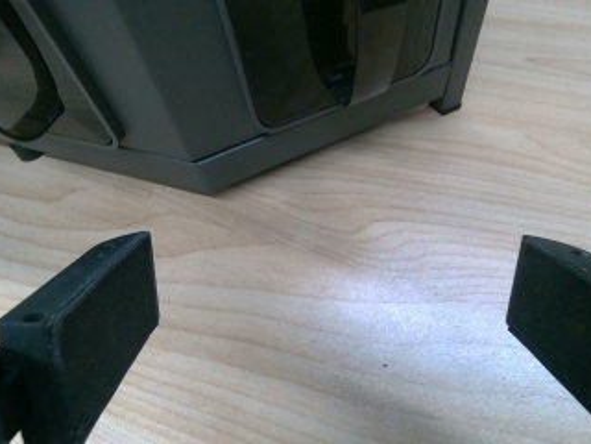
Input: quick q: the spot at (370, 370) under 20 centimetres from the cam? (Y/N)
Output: Y
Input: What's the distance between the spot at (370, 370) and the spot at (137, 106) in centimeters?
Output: 13
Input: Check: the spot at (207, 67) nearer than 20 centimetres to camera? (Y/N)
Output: Y
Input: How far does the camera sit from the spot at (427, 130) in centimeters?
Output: 22
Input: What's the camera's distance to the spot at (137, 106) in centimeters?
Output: 14
